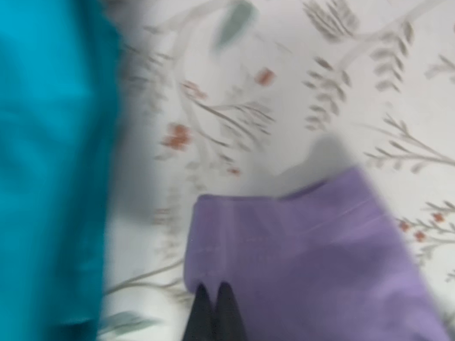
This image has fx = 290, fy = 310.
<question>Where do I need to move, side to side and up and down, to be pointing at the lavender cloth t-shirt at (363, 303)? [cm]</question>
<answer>6 cm right; 2 cm down</answer>
